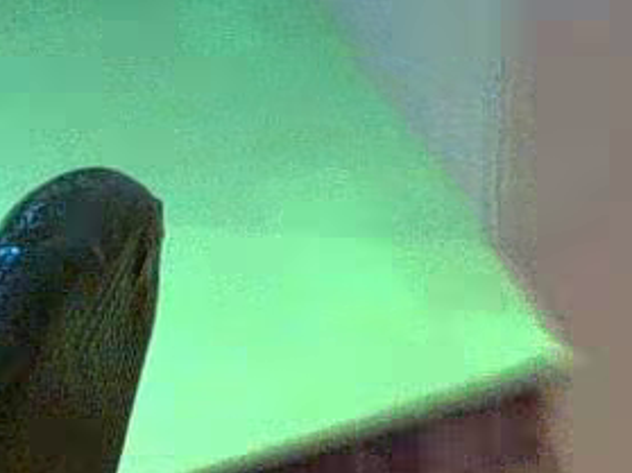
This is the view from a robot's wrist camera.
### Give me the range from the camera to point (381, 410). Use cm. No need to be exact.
28 centimeters.

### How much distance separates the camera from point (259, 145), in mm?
387 millimeters.

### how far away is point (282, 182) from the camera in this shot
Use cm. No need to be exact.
37 centimeters.

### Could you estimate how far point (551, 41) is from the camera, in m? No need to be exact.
0.28 meters.

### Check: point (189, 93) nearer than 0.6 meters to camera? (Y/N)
Y.

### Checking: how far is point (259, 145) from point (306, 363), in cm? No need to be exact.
12 centimeters.

